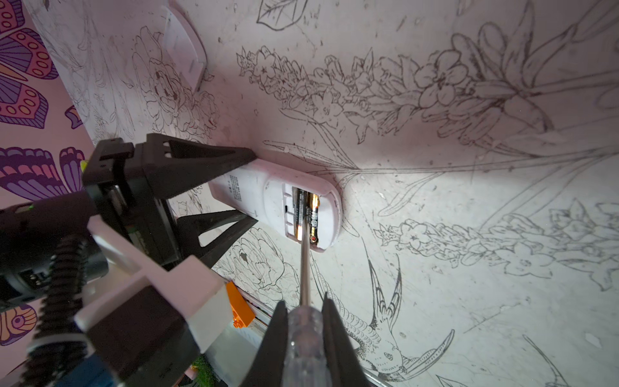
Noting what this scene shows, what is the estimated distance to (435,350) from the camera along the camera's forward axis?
16.8 centimetres

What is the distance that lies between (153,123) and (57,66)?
11.88 inches

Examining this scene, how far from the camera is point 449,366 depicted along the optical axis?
166 mm

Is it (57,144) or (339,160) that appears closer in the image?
(339,160)

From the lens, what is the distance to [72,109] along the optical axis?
47.0 cm

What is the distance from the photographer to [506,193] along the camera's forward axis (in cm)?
10.5

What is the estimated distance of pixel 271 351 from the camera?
6.1 cm

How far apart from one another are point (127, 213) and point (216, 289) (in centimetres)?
7.8

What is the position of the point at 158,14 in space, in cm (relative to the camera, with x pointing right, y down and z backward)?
(-12.7, -14.2, -19.0)

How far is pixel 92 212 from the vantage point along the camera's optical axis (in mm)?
135

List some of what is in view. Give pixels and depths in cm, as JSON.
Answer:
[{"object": "outer battery", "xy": [315, 219], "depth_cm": 16.2}, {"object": "screwdriver", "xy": [303, 334], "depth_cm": 7.2}]

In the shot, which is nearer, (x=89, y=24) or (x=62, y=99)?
(x=89, y=24)

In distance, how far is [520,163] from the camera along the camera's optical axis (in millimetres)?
98

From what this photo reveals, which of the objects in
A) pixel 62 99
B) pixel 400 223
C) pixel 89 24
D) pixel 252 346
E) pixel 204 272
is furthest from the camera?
pixel 62 99

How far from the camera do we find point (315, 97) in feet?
0.459

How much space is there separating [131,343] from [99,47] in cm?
34.9

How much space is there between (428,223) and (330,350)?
0.099m

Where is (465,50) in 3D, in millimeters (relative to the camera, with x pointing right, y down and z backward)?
(69, -55, -93)
